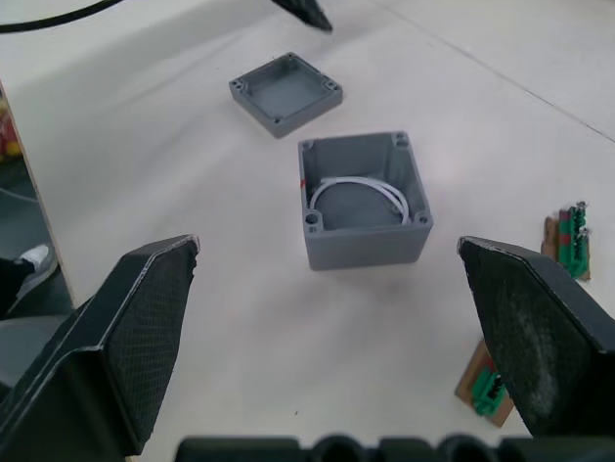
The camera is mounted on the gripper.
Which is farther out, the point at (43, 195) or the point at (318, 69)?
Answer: point at (318, 69)
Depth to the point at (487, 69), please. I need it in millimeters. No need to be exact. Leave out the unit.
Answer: 339
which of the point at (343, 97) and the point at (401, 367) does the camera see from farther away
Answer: point at (343, 97)
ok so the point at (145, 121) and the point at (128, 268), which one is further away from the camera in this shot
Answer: point at (145, 121)
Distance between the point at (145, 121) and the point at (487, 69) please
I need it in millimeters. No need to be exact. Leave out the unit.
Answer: 311
